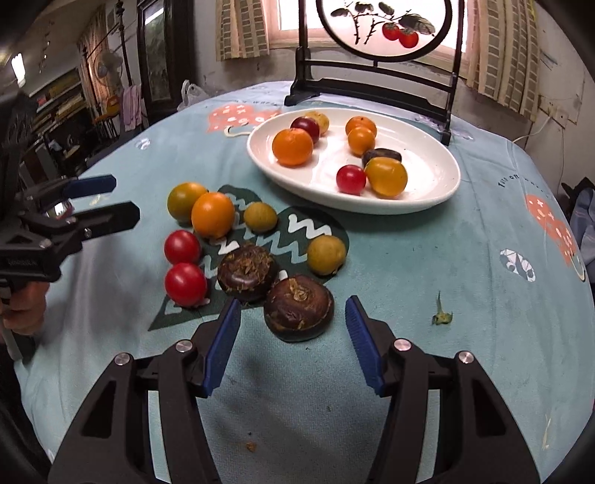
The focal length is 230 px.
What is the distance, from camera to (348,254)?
17.4 centimetres

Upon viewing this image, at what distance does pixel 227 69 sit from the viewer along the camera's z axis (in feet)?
3.651

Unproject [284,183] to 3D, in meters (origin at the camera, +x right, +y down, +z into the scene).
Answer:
(-0.009, -0.049, 0.183)

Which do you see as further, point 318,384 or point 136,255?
point 136,255

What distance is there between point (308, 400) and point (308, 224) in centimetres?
13.4

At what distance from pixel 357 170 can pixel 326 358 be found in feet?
0.514

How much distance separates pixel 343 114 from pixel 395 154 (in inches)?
6.12

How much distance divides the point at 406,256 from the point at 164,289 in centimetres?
19.4

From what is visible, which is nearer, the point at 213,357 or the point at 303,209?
the point at 213,357

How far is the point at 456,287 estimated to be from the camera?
0.471 ft

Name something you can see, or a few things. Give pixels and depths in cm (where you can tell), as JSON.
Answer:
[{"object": "white plate", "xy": [435, 194]}, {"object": "black-framed round painted screen", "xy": [376, 55], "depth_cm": 33.1}, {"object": "red tomato", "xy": [351, 180], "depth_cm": 19.4}, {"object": "small green scrap", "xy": [441, 316], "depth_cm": 12.9}]

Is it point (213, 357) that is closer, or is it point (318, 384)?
point (213, 357)

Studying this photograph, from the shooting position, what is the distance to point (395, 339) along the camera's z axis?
82 mm

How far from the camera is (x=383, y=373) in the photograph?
0.065 m

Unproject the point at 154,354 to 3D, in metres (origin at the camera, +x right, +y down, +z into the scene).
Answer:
(-0.094, 0.075, 0.119)

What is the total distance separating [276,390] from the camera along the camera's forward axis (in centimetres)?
11.0

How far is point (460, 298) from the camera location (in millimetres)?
137

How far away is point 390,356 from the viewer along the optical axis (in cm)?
7.2
